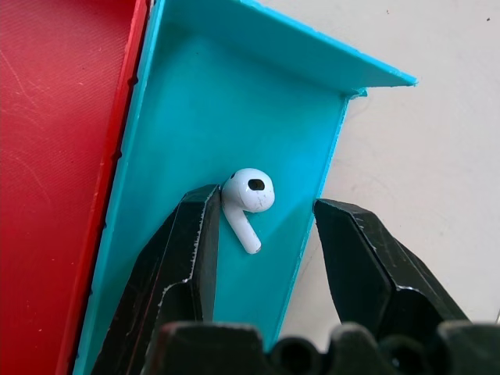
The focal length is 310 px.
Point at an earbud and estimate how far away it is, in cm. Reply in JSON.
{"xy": [248, 191], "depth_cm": 9.9}
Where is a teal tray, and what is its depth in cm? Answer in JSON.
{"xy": [242, 87], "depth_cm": 10.5}
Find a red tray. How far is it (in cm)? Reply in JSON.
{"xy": [70, 51], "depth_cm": 9.3}
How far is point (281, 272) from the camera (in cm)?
11.8
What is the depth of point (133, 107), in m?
0.074
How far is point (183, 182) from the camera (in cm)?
10.4
